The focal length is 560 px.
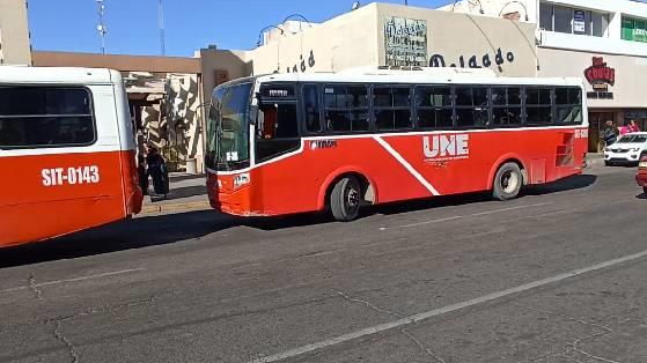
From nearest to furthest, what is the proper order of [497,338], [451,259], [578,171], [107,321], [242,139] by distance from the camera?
[497,338], [107,321], [451,259], [242,139], [578,171]

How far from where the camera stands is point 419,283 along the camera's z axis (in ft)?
20.6

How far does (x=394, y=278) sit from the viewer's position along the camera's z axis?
259 inches

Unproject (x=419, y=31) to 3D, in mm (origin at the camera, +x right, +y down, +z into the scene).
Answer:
(3761, -5863, 21597)

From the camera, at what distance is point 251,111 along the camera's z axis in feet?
34.0

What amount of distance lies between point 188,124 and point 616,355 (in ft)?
80.5

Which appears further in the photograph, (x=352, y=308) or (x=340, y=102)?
(x=340, y=102)

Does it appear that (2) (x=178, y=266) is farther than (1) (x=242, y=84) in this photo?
No

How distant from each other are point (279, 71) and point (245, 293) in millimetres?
21142

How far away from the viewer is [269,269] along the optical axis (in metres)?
7.28

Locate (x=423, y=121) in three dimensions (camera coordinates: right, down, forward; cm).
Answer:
(225, -135, 1248)

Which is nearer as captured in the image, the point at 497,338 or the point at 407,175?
the point at 497,338

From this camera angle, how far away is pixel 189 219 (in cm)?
1298

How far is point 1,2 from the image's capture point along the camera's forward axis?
14.6 m

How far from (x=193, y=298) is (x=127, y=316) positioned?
2.36ft

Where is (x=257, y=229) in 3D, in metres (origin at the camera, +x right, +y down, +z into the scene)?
(-1.28, 0.94, 11.00)

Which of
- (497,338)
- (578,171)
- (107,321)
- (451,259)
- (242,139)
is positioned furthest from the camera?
(578,171)

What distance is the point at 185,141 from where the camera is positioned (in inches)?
1065

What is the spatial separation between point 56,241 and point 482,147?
30.9 ft

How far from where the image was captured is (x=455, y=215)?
11.6m

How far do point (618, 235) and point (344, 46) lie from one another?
1502cm

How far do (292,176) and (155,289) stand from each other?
15.4 feet

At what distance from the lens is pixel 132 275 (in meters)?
7.38
